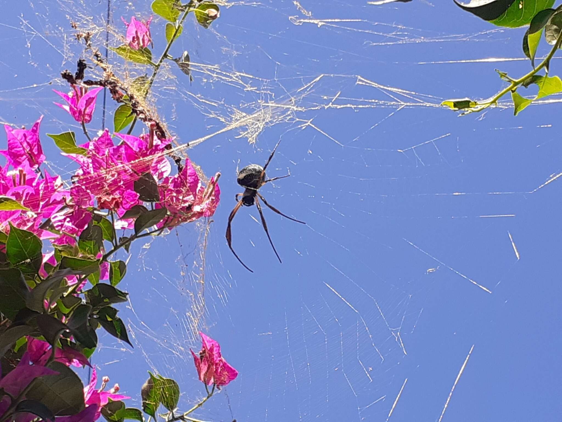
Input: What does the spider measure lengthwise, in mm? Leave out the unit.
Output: 110
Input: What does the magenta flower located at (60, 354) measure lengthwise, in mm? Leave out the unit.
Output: 41
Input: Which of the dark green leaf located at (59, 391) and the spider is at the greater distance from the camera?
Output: spider
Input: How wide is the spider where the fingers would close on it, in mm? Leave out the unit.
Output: 62
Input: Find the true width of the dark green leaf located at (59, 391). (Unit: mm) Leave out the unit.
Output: 33
